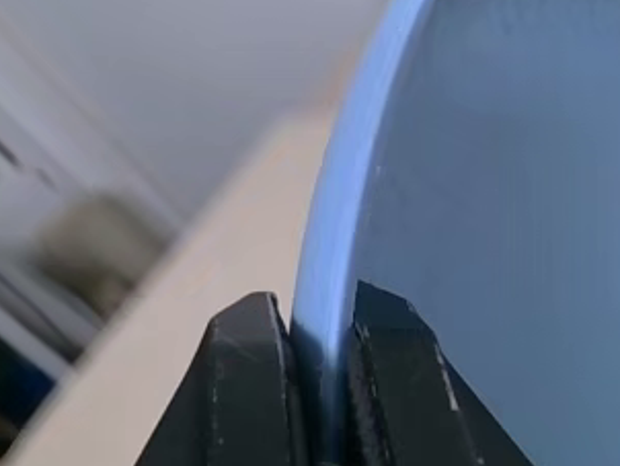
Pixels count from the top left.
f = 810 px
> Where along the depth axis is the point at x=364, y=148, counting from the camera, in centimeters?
In camera coordinates, the point at x=364, y=148 has a depth of 8.3 cm.
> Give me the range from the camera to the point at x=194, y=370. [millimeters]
The distance between the lens and the point at x=194, y=370 is 75 mm.
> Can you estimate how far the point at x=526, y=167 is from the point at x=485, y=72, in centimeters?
In the real scene, the point at x=485, y=72 and the point at x=526, y=167 are separated by 1.9 cm, point to point.
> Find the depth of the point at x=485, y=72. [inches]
The point at x=485, y=72 has a depth from the camera of 5.2 in.
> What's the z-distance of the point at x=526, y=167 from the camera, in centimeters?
Looking through the camera, the point at x=526, y=167 is about 14.2 cm away.
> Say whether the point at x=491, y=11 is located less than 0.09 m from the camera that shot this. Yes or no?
no
